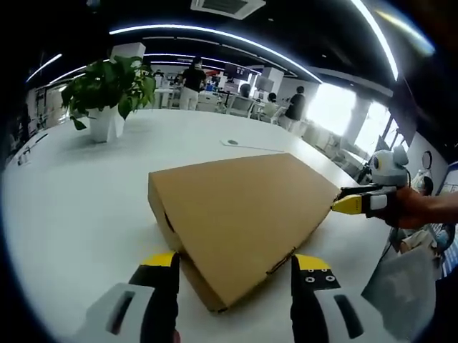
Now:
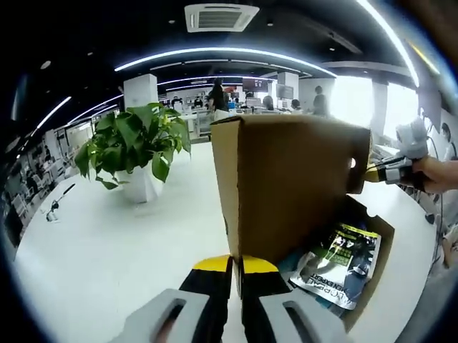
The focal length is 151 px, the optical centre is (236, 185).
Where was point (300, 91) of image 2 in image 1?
[281, 88]
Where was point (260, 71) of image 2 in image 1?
[247, 61]
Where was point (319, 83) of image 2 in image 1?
[302, 84]
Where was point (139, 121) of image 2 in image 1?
[121, 67]
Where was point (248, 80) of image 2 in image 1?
[231, 66]
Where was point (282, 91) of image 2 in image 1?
[262, 83]
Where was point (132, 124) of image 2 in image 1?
[114, 69]
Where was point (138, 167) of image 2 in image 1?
[108, 107]
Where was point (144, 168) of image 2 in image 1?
[112, 109]
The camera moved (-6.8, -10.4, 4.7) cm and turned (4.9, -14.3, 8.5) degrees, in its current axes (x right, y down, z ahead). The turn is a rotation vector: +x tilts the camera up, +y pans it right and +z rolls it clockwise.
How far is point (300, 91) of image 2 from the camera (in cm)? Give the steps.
Same point in image 1: (281, 88)
Lens distortion: too large to triangulate
Depth by eye ≈ 463.3 cm
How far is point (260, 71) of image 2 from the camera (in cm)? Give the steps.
Same point in image 1: (247, 61)
Lens distortion: too large to triangulate
Depth by eye ≈ 457.1 cm
